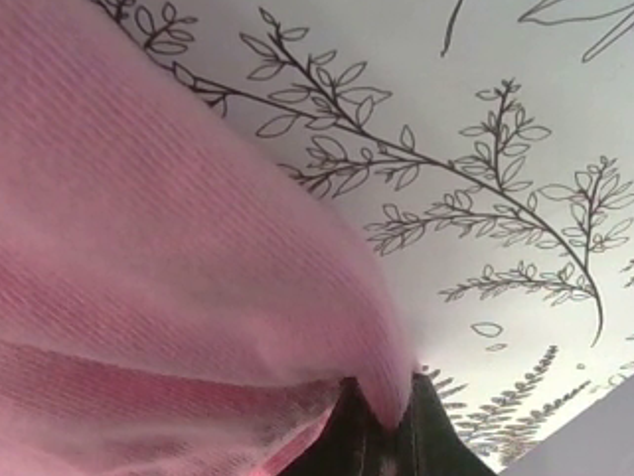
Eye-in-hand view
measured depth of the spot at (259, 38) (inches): 3.3
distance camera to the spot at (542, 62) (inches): 3.8
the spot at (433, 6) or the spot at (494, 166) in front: spot at (433, 6)
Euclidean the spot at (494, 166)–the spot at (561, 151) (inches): 0.4
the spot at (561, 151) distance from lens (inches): 4.3
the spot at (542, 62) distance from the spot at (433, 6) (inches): 0.7
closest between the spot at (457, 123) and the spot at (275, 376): spot at (457, 123)
